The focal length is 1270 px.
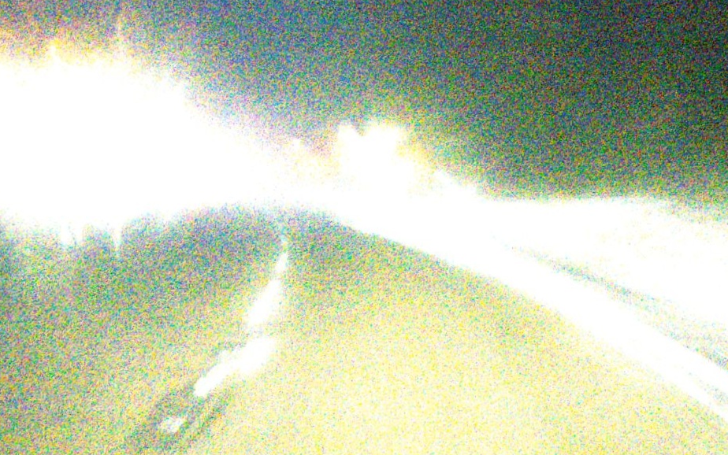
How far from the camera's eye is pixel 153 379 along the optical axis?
9594mm

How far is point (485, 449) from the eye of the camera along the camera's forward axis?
735cm

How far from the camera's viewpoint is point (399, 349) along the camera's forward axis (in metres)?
11.5

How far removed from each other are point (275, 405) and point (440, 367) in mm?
1993

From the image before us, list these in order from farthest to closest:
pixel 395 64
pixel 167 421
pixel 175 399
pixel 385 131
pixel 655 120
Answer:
pixel 395 64 > pixel 385 131 > pixel 655 120 > pixel 175 399 > pixel 167 421

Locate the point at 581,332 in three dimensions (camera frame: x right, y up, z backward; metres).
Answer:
(2.21, -1.02, -12.81)

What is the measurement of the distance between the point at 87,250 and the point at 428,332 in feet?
40.5

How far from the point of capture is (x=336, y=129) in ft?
188

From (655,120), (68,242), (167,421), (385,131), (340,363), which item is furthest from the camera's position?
(385,131)

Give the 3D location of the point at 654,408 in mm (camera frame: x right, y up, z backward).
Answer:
(1957, -1164, -8515)

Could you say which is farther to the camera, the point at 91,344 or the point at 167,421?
the point at 91,344

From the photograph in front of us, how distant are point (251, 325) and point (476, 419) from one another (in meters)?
5.51

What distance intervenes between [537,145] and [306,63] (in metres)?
19.3

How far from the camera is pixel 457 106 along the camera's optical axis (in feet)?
169

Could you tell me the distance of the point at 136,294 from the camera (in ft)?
52.0

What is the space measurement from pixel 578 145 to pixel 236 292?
84.0 feet

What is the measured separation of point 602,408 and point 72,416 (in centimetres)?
345

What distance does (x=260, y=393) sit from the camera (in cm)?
926

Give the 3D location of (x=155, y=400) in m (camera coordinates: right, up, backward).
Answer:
(-1.39, -1.11, -8.71)

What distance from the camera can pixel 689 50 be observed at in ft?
96.1

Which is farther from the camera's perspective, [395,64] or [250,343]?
[395,64]

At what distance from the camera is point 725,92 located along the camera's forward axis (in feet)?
90.6

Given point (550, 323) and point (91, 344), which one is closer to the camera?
point (91, 344)
